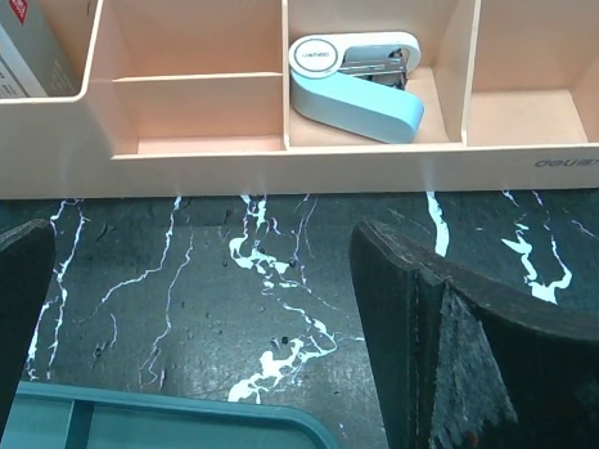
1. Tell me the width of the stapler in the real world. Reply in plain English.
5.7 centimetres, roughly.
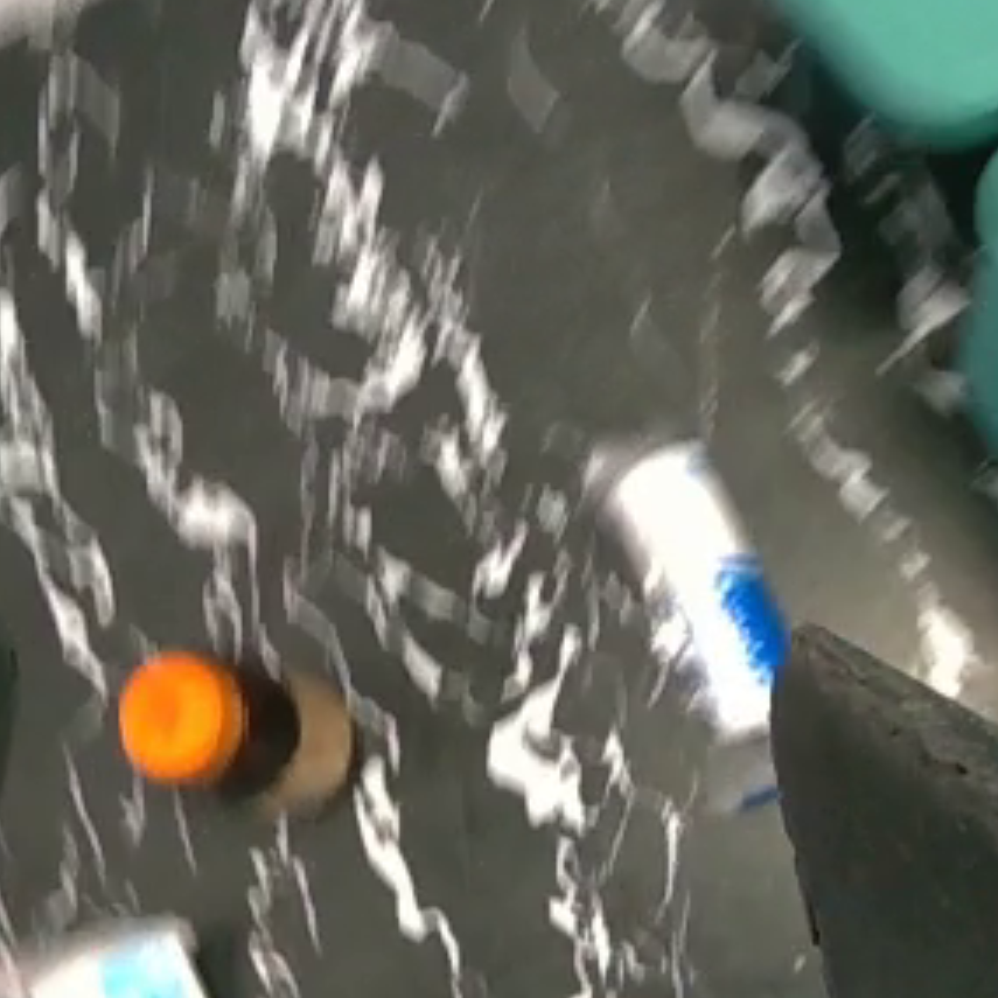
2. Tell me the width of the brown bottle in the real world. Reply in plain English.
3.4 centimetres, roughly.
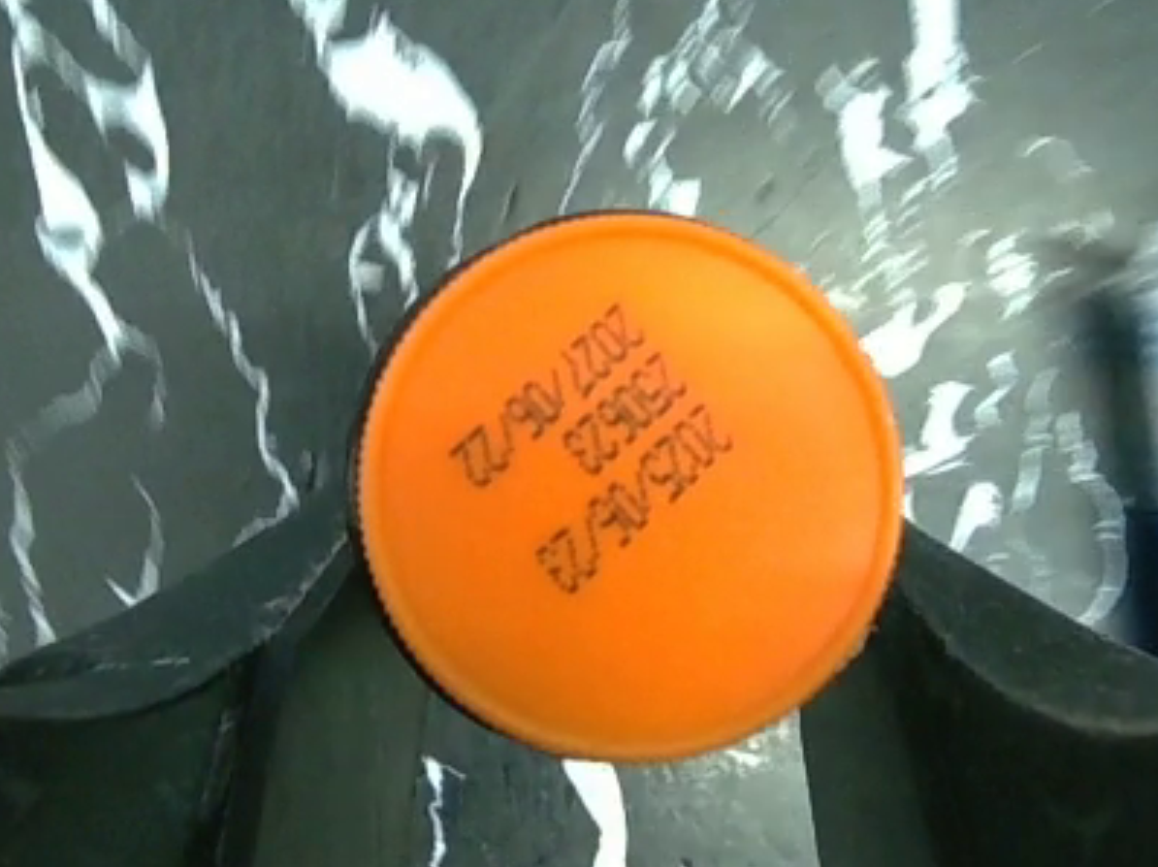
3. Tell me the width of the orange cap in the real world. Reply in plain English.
4.0 centimetres, roughly.
